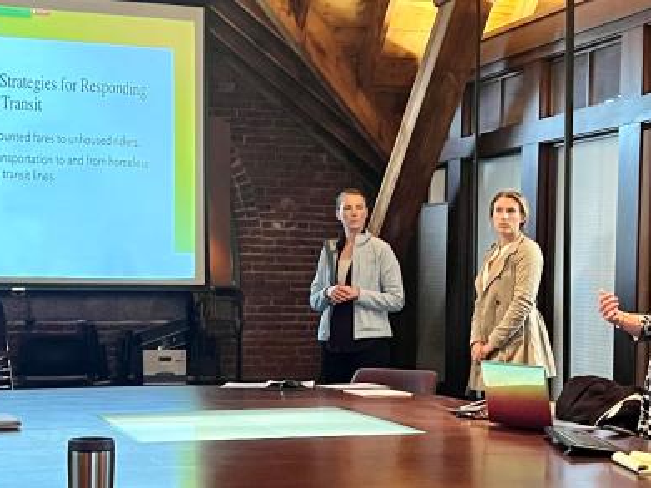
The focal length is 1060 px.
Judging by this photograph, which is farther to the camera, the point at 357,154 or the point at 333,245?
the point at 357,154

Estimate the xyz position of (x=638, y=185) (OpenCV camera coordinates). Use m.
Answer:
(1.48, -0.28, 5.11)

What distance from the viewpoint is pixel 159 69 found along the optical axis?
6.27 meters

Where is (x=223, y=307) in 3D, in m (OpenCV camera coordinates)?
(-0.66, 0.41, 6.94)

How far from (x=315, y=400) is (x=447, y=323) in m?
3.53

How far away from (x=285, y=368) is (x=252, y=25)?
2.35 m

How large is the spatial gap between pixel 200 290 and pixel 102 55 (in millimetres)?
1575

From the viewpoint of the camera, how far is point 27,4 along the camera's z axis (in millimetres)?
6059

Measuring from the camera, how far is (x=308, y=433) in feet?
8.24

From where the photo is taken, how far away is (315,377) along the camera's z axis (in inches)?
293

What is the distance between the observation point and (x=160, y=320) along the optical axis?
6984 millimetres

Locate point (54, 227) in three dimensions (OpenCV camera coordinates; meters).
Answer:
(-1.57, -0.10, 6.08)

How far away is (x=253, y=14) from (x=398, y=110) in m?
1.19

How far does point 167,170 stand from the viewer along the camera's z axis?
6284 mm

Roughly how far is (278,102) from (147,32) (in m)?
1.34

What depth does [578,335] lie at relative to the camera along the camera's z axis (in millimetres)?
5719

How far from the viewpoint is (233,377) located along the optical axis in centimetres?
711

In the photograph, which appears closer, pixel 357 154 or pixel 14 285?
pixel 14 285

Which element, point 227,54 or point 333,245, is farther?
point 227,54

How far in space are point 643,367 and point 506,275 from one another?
2.86 ft

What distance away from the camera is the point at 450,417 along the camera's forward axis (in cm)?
289
